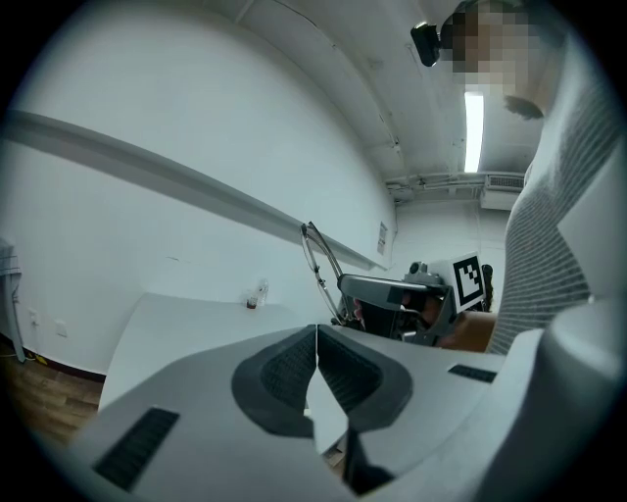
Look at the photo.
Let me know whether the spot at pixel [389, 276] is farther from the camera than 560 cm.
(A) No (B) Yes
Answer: A
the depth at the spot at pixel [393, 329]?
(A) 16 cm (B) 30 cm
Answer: A
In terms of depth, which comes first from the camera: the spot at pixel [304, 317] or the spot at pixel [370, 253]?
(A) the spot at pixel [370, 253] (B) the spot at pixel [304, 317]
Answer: B
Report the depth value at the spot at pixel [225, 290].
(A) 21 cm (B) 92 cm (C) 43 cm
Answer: B
